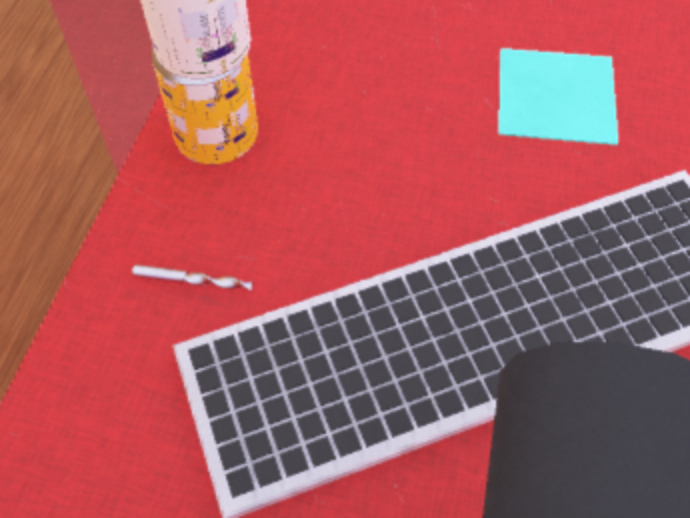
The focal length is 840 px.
How far off is the keyboard located at (455, 335) from whoever took this picture in millimeters?
=> 620 millimeters
Where along the depth axis is the tile located at (557, 97), counting from the camera in millimeters?
=> 749 millimeters
If I'm looking through this camera, how far away is the can located at (195, 9) in millimeters?
=> 556 millimeters
How far from the tile located at (557, 97) is the can located at (195, 9) in millimeters?
=> 350 millimeters
What's the depth of point (337, 353) in this frame in millimeters?
=> 613 millimeters
Tell me how far into the scene point (169, 83) sits, measured from the camera. Answer in millimeters.
=> 631 millimeters
how far away is point (589, 147) from the camera in this shot
Answer in millimeters.
=> 725 millimeters
If I'm looking through this camera, how far away is point (491, 349) in millimeters?
=> 614 millimeters
